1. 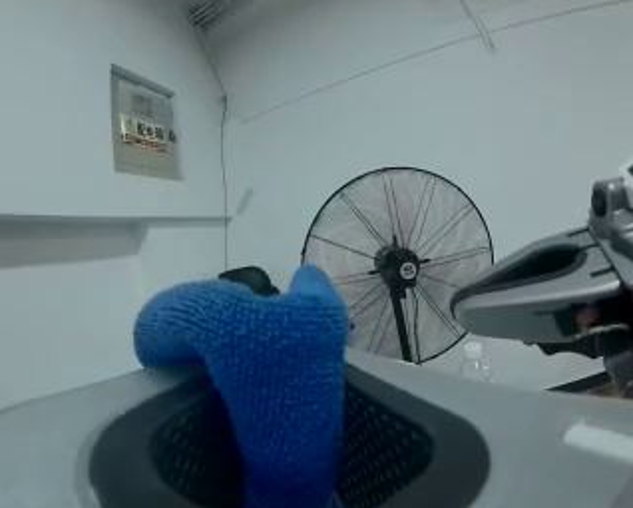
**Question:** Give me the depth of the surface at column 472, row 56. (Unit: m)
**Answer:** It's about 1.45 metres away.

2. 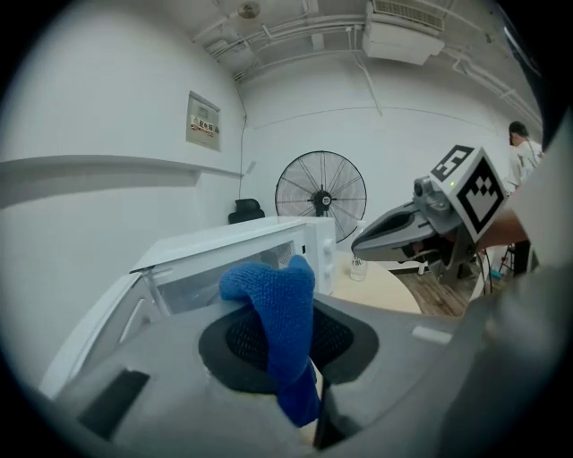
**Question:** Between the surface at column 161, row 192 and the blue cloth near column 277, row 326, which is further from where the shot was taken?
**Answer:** The surface at column 161, row 192.

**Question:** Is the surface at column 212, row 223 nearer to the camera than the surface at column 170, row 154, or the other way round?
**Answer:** That's the surface at column 170, row 154.

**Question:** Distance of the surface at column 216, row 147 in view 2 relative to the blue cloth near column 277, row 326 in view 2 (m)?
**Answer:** Roughly 1.64 metres in a straight line.

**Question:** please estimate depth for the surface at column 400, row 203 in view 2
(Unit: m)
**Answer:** I'd say 1.35 metres.

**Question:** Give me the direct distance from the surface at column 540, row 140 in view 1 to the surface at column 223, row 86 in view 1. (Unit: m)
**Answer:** They're about 2.10 metres apart.

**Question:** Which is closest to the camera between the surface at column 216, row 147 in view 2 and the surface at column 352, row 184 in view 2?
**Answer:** The closer one is the surface at column 352, row 184 in view 2.

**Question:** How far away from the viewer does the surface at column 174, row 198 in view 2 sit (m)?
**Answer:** It's about 0.92 metres away.

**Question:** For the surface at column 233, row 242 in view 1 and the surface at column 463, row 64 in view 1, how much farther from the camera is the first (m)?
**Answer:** Approximately 0.51 metres.

